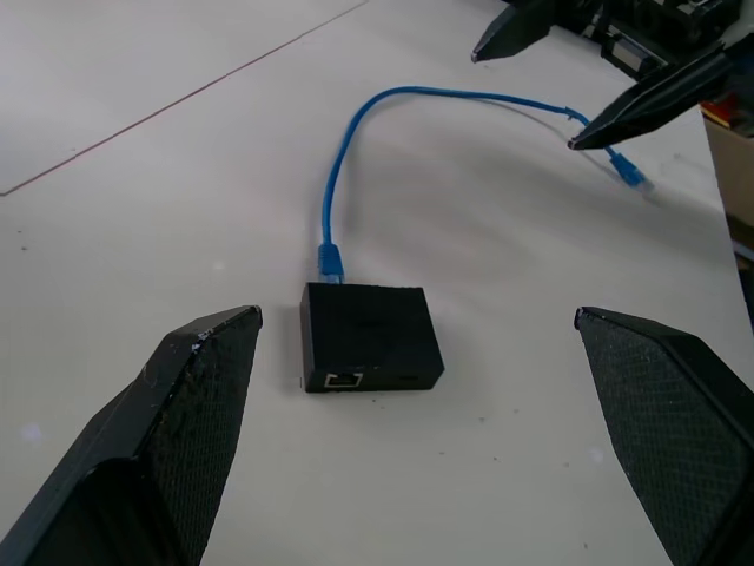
The true width of the small box at x=370, y=341 is 6 cm.
Measured from the camera, the small box at x=370, y=341 is 19 cm away.
